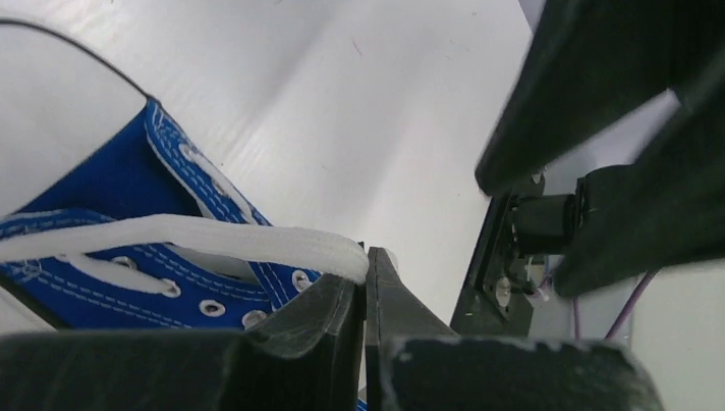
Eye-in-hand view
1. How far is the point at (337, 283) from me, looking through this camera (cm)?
about 10.8 cm
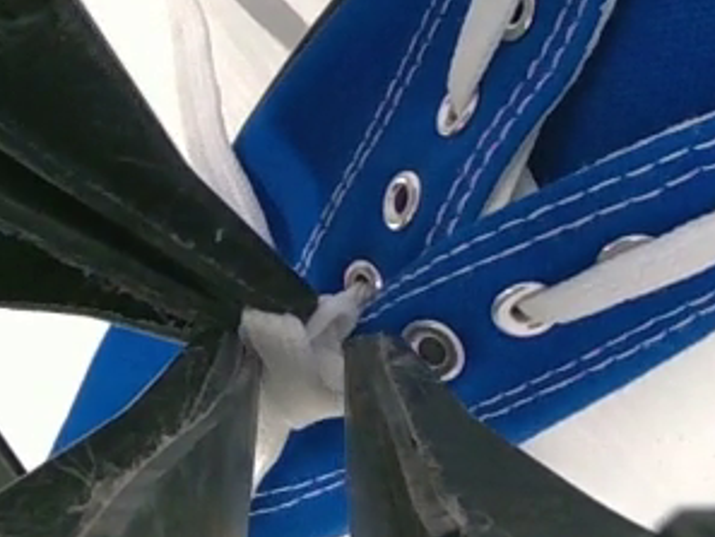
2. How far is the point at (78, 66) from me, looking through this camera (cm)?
about 10.9 cm
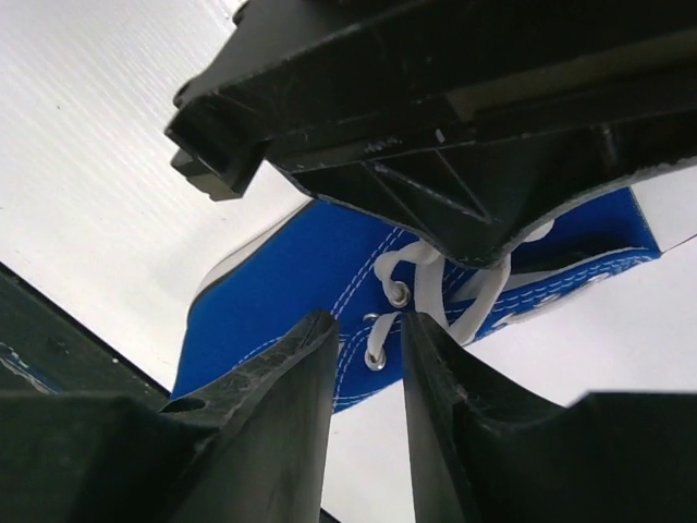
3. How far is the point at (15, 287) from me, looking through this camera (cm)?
about 27.4 cm
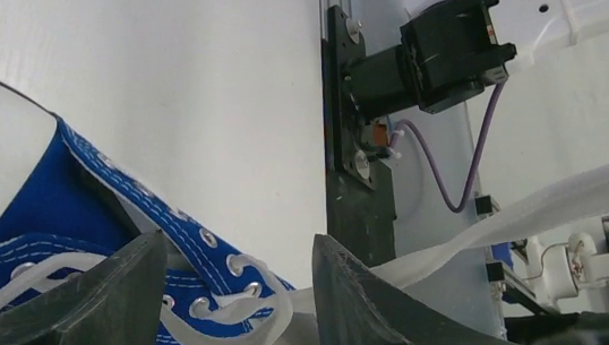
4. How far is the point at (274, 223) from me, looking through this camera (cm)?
about 34.5 cm
